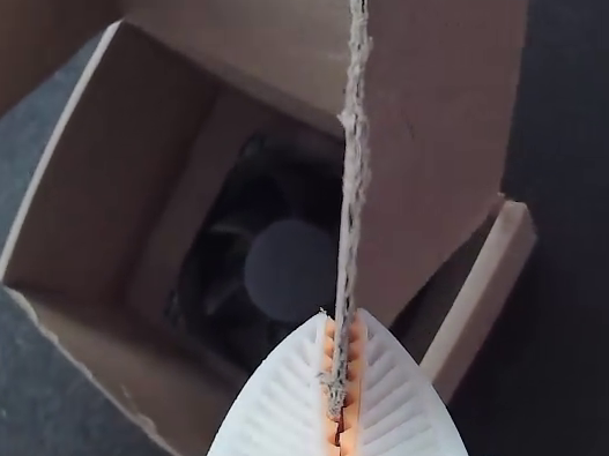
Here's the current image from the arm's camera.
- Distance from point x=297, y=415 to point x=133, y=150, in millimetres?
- About 196 millimetres.
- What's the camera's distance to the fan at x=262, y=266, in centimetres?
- It's 27.4 centimetres away.
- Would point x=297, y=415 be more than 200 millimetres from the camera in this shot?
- No.
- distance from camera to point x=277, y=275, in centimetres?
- Somewhere near 27.1 centimetres.
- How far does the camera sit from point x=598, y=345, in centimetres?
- That's 23.4 centimetres.
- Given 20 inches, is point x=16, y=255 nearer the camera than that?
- Yes.
